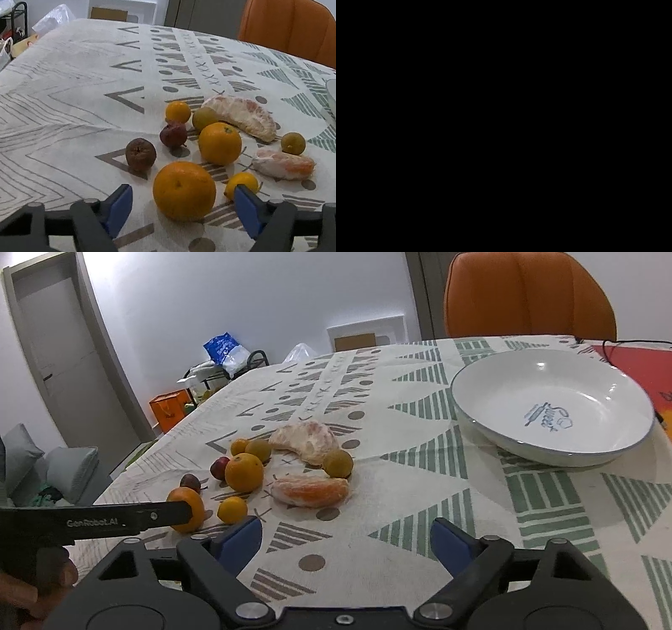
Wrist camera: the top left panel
To pick up the brown wrinkled fruit at pixel (141, 153), how wide is it across?
(A) 4.4 centimetres
(B) 7.7 centimetres
(C) 2.6 centimetres
(D) 1.5 centimetres
Answer: (C)
Which object lies further away from the lens, the rack at pixel (22, 12) or the big orange at pixel (183, 189)?
(A) the rack
(B) the big orange
Answer: (A)
